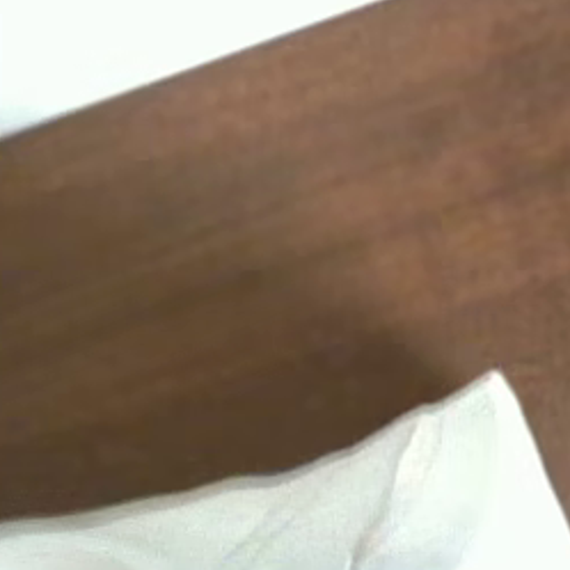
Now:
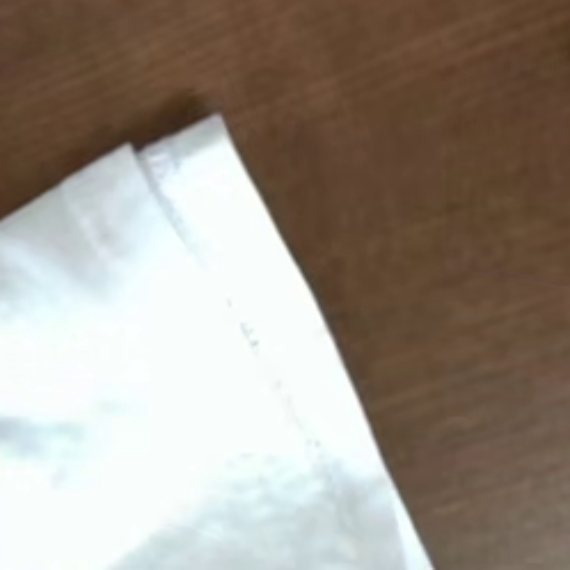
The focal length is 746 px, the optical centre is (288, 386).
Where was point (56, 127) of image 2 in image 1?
[403, 276]
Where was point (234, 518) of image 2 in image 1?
[501, 516]
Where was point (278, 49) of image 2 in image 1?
[538, 237]
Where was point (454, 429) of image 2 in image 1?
out of view
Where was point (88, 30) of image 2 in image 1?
[425, 224]
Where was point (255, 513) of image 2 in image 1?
[515, 514]
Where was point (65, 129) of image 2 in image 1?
[408, 277]
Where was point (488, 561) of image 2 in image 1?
out of view
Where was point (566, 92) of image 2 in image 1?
out of view
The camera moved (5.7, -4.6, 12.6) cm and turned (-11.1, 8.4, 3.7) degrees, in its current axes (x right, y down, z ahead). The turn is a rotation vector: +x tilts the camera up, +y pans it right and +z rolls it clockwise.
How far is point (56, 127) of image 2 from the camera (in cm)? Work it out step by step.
In image 1: (403, 276)
Lens distortion: small
Without the rotation = (403, 276) rotated by (11.1, -8.4, -3.7) degrees = (283, 120)
Parallax in x = 283 - 56 = 227 px
Pixels from centre = 283 - 288 = -5 px
Depth = (focal length × move right - pixels from centre × move ahead) / parallax = (746 × 5.7 - (-5) × 12.6) / 227 = (4252.2 - (-63)) / 227 = 4315.2 / 227 = 19.0 cm
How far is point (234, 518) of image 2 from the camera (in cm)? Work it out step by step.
In image 1: (501, 516)
Lens distortion: small
Without the rotation = (501, 516) rotated by (11.1, -8.4, -3.7) degrees = (387, 358)
Parallax in y = 358 - 518 = -160 px
Pixels from centre = 358 - 386 = -28 px
Depth = (focal length × move down - pixels from centre × move ahead) / parallax = (746 × (-4.6) - (-28) × 12.6) / (-160) = (-3431.6 - (-352.8)) / (-160) = -3078.8 / (-160) = 19.2 cm
